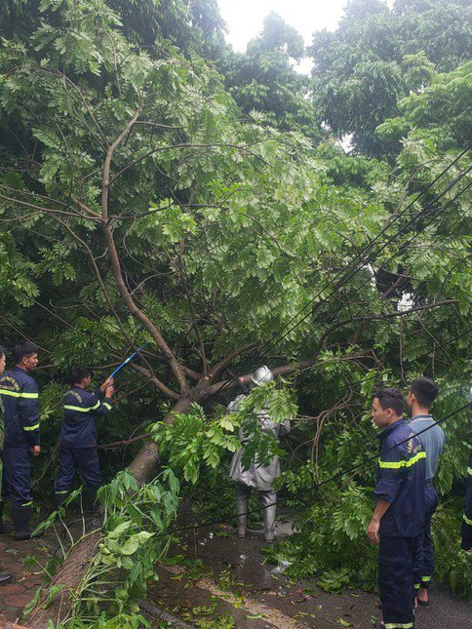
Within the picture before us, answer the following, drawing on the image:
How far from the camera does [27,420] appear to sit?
18.5 feet

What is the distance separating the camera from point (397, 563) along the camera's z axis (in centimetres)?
389

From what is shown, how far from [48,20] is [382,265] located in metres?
5.61

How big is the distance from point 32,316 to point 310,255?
4065mm

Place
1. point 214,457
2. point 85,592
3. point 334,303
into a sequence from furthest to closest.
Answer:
point 334,303, point 214,457, point 85,592

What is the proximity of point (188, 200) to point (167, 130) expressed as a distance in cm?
107

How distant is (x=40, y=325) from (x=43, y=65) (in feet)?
10.4

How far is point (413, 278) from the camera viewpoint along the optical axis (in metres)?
6.07

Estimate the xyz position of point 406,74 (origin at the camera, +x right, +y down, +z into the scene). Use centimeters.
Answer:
(411, -578, 1433)

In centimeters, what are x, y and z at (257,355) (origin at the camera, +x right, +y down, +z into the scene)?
(25, 48, 668)

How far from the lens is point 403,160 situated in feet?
23.4

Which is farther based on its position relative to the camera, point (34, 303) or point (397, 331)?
point (34, 303)

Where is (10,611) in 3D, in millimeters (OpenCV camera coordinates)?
(-1559, 2053, 3855)

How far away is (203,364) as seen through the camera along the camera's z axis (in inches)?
260

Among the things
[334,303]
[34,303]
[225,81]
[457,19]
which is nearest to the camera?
[334,303]

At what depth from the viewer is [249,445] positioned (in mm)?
5154

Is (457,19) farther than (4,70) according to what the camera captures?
Yes

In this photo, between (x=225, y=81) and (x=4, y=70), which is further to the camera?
(x=225, y=81)

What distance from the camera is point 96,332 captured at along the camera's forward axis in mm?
6757

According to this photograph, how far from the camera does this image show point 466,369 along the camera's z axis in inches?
223

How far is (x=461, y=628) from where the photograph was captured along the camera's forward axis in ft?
13.8

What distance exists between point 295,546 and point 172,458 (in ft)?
5.63

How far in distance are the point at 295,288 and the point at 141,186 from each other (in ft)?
8.88
